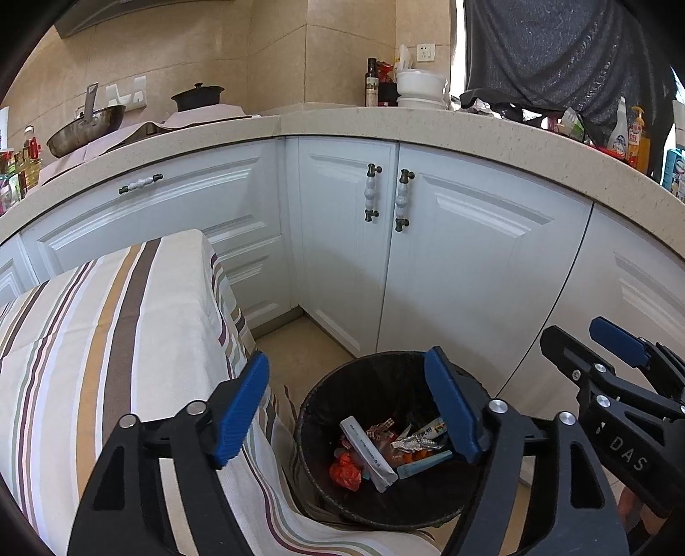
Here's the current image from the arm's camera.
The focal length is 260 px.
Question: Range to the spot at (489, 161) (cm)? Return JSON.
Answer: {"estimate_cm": 30.5}

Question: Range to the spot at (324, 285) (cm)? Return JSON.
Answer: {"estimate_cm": 80.6}

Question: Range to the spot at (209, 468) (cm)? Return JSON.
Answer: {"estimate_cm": 4.9}

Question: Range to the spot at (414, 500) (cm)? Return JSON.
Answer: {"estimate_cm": 27.2}

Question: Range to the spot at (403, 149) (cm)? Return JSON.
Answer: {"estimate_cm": 41.0}

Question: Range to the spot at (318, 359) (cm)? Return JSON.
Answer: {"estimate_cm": 91.2}

